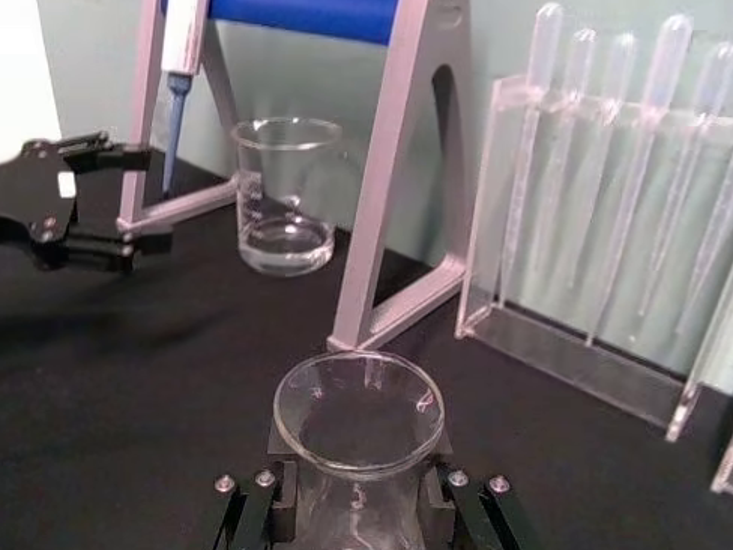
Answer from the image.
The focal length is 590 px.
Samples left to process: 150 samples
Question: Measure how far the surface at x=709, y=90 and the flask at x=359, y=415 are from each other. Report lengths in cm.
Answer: ~26.4 centimetres

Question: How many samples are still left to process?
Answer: There are 150 samples left to process.

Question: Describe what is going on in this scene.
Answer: Lab equipment is set out on a black surface, with a robot gripper holding a clear glass vessel in the foreground. Behind it are a stand with a blue bar, a beaker with some clear liquid, and a clear rack of plastic droppers. Another black gripper reaches in from the left.

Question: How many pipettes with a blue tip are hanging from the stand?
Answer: There is one.

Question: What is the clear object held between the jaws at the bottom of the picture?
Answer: A clear glass container

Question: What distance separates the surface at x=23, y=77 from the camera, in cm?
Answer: ~92.2 centimetres

